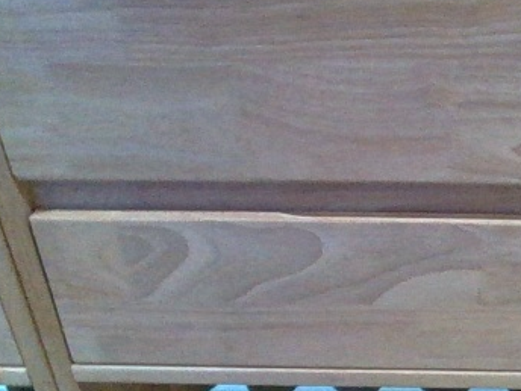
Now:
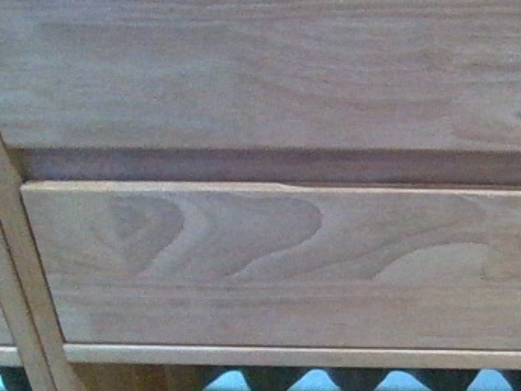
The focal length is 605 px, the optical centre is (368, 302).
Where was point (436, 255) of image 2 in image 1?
[434, 281]
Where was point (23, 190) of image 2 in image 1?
[32, 219]
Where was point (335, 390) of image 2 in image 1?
out of view
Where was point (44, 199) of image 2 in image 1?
[53, 228]
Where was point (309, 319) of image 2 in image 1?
[310, 341]
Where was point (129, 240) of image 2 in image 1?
[135, 266]
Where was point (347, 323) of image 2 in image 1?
[347, 345]
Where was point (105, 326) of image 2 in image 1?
[111, 348]
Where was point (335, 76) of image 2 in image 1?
[335, 113]
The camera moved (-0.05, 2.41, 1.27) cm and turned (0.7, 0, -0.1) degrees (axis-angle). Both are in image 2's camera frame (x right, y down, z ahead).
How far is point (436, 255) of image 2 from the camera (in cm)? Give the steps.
Same point in image 1: (434, 281)
Lens distortion: small
Without the rotation = (434, 281) rotated by (-0.7, 0, 0.1) degrees = (434, 289)
Disparity in y = 289 - 255 = 34 px
Pixels from centre = 289 - 302 = -13 px
Depth = (focal length · move down - pixels from centre · move ahead) / disparity = (605 · 2.41 - (-13) · 1.27) / 34 = (1458.05 - (-16.51)) / 34 = 1474.56 / 34 = 43.4 cm
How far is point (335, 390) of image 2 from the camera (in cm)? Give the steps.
Same point in image 1: out of view, so can't triangulate
Depth by eye ≈ 99.6 cm
